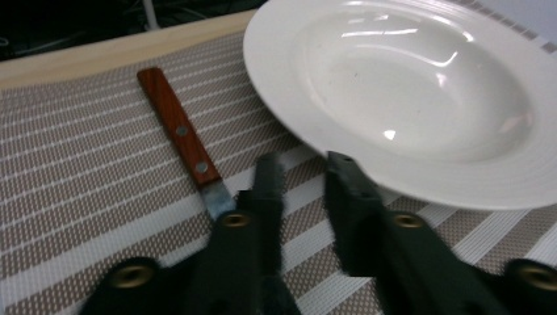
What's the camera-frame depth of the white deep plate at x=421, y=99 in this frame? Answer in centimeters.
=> 19.7 cm
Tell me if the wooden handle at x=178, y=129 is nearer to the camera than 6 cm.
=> no
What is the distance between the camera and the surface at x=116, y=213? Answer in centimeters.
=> 13.4 cm
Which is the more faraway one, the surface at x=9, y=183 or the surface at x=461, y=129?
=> the surface at x=461, y=129
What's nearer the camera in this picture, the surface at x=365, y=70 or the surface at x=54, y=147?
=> the surface at x=54, y=147
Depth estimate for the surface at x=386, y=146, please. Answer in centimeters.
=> 16.9 cm
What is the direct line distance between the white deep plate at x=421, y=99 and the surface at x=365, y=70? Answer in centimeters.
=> 4.4 cm
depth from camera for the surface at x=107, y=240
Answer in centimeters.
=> 12.6 cm
